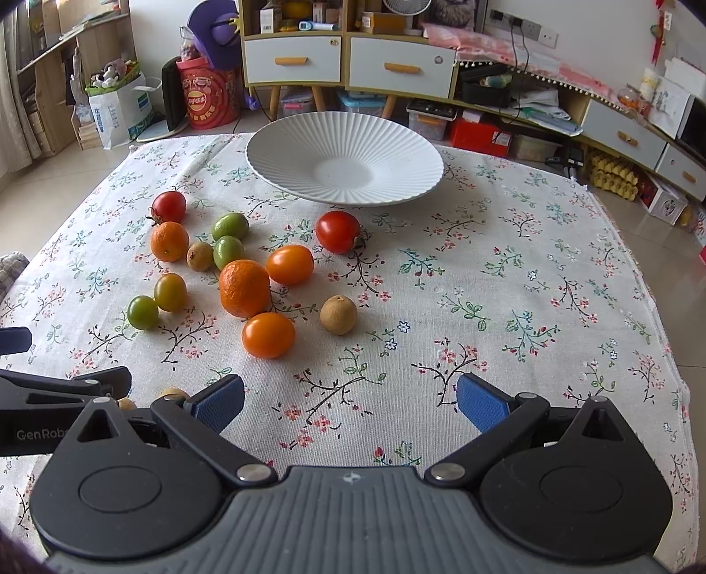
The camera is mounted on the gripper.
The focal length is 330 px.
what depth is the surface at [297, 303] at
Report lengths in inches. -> 9.7in
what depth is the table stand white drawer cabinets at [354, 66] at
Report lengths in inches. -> 36.3in
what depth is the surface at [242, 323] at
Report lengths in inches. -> 9.2in
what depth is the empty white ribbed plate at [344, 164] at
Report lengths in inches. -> 14.0in
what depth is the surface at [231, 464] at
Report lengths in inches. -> 2.2in
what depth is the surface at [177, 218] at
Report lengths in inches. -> 11.6in
